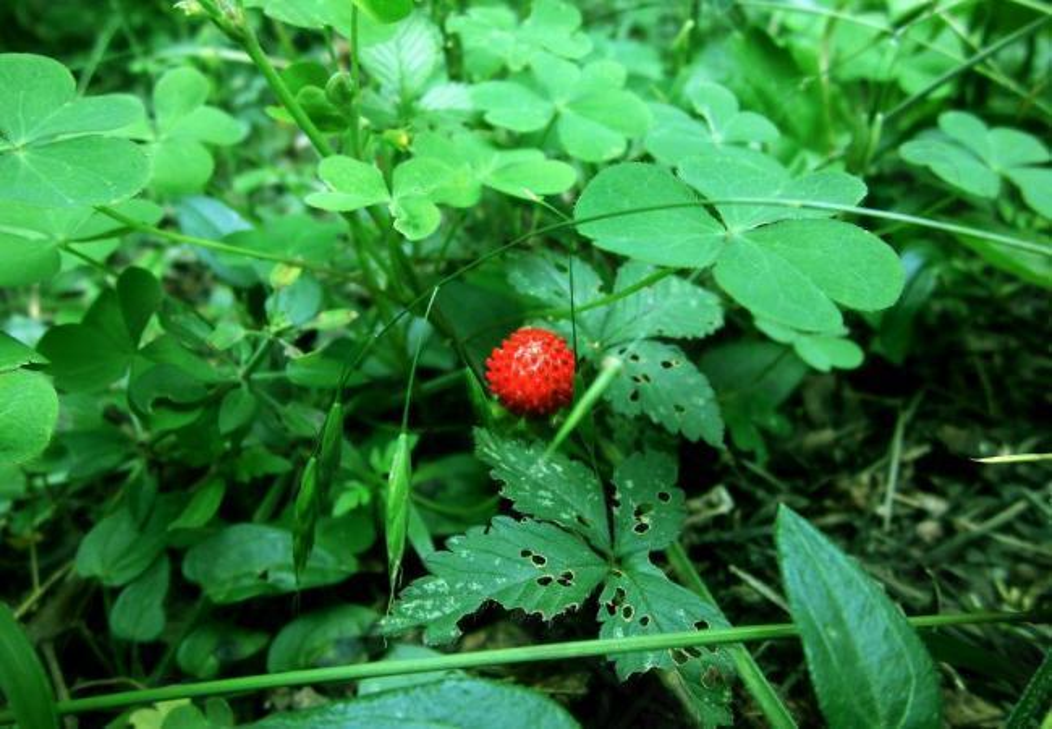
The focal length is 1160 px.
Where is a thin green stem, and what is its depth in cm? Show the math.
Position in the image: (219, 245)
Edge pixels: (96, 209), (348, 277)
Apparent size = √((348 - 96)² + (277 - 209)²) = 261 px
Real size ≈ 3.6 cm
Distance from the camera = focal length × real size / apparent size = 1160 × 3.6 / 261 = 16.0 cm
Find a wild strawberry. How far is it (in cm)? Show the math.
Position in the image: (531, 371)
Edge pixels: (492, 353), (572, 392)
Apparent size = √((572 - 492)² + (392 - 353)²) = 89 px
Real size ≈ 1.2 cm
Distance from the camera = focal length × real size / apparent size = 1160 × 1.2 / 89 = 15.6 cm
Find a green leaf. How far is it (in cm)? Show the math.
Position in the image: (499, 577)
Edge pixels: (384, 621), (594, 553)
Apparent size = √((594 - 384)² + (621 - 553)²) = 221 px
Real size ≈ 2.7 cm
Distance from the camera = focal length × real size / apparent size = 1160 × 2.7 / 221 = 14.2 cm
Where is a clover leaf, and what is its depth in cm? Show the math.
Position in the image: (748, 234)
Edge pixels: (586, 188), (903, 279)
Apparent size = √((903 - 586)² + (279 - 188)²) = 330 px
Real size ≈ 4.0 cm
Distance from the camera = focal length × real size / apparent size = 1160 × 4.0 / 330 = 14.1 cm
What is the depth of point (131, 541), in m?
0.167
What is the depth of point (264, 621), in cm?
17.0
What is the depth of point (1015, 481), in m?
0.189
